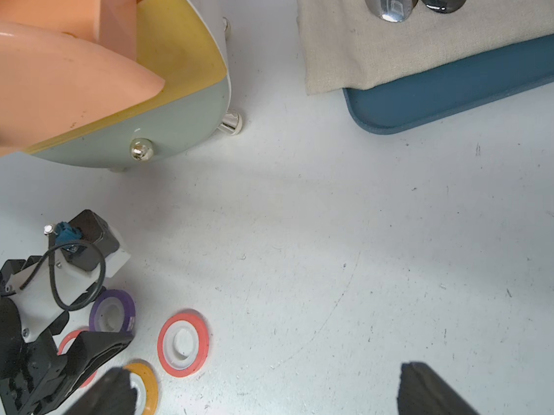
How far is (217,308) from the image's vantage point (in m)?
0.306

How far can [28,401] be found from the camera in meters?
0.220

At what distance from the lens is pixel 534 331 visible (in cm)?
25.0

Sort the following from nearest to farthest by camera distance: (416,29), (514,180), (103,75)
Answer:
(103,75)
(514,180)
(416,29)

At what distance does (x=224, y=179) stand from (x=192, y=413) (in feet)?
0.655

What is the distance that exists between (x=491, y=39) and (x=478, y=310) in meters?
0.206

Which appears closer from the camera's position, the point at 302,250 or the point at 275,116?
the point at 302,250

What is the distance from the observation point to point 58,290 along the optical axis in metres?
0.232

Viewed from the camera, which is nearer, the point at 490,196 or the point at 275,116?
the point at 490,196

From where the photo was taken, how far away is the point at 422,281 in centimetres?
27.3

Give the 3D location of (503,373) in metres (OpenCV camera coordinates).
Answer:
(0.150, 0.103, 0.248)

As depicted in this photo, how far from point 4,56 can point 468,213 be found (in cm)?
30.9

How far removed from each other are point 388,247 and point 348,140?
9.6 centimetres

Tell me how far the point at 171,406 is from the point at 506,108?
1.214 ft

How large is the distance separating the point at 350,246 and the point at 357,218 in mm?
23

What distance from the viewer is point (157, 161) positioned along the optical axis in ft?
1.182

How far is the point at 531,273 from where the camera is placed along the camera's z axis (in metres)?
0.258

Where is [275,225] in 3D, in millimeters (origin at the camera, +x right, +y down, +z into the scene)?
(-3, 15, 312)

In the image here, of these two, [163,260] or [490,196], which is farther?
[163,260]

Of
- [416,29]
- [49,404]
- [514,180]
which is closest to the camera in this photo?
[49,404]

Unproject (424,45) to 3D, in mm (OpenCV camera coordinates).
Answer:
(129, -136, 304)

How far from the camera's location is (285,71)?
34.7 centimetres

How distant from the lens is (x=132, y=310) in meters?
0.322
